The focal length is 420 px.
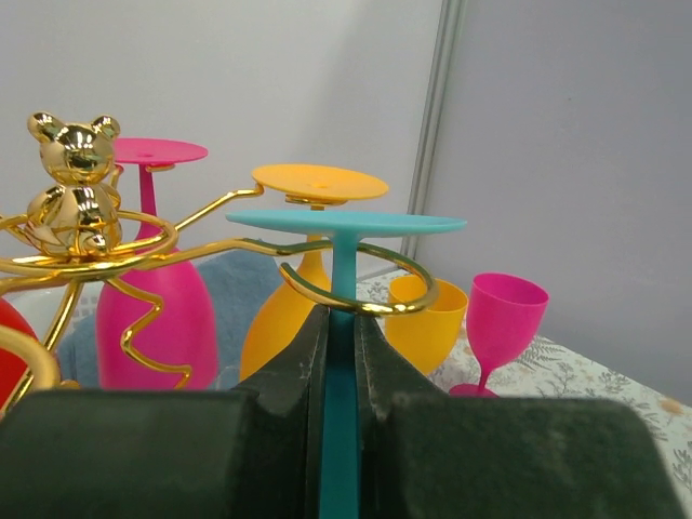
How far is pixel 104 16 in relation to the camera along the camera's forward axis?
439 mm

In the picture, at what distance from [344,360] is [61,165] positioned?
0.114 m

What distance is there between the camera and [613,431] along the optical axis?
3.3cm

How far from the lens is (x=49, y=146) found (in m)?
0.135

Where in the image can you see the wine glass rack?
[81,231]

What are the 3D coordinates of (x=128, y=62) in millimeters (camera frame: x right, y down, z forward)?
(-248, -229, 468)

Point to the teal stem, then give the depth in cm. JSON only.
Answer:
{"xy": [343, 282], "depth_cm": 12.8}

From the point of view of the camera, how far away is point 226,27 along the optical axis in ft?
1.727

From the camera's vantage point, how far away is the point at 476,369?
606mm

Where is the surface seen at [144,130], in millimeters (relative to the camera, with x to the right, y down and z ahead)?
(-248, -164, 505)

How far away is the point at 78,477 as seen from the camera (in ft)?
0.101

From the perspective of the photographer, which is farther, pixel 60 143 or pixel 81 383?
pixel 81 383

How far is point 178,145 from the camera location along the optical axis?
27.2cm

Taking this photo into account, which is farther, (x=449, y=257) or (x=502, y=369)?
(x=449, y=257)

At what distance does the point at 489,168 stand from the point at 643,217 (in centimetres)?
26.9

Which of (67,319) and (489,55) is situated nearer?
(67,319)

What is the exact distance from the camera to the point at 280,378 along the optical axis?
0.280ft

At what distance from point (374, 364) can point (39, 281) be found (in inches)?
4.41

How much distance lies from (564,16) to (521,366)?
54.5 centimetres
